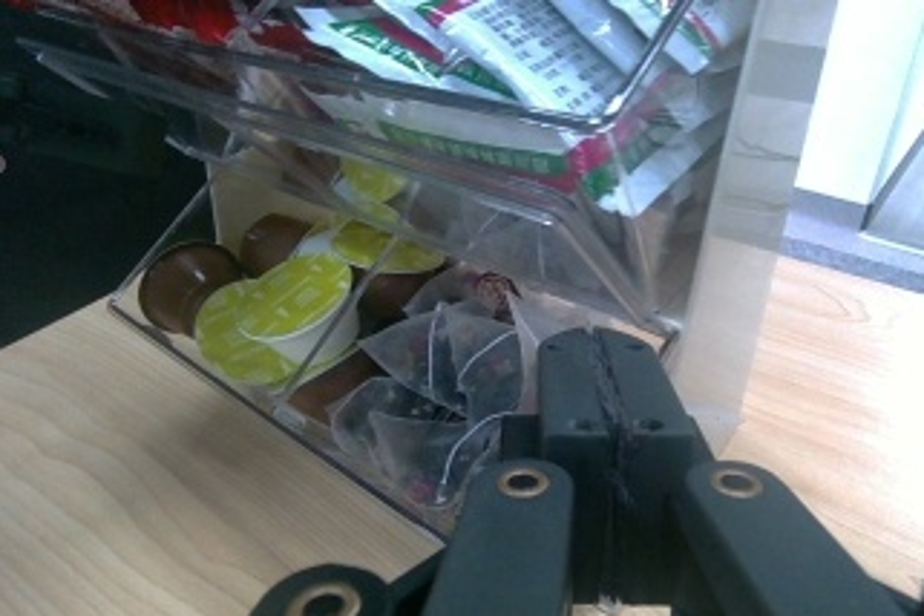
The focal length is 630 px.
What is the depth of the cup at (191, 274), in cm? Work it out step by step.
Actual size ≈ 4.8 cm
Opposite edges: (153, 320), (217, 245)
Apparent size = √((217 - 153)² + (320 - 245)²) = 99 px
Distance = focal length · actual size / apparent size = 630 · 4.8 / 99 = 30.5 cm
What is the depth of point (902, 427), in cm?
32.0
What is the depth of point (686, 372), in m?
0.204
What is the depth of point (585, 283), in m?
0.190
